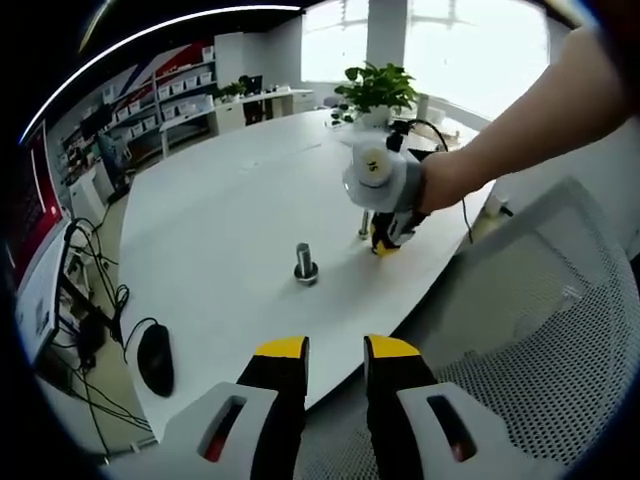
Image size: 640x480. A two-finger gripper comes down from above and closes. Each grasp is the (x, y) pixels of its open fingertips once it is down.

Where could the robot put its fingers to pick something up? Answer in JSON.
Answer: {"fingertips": [[288, 265], [320, 260]]}

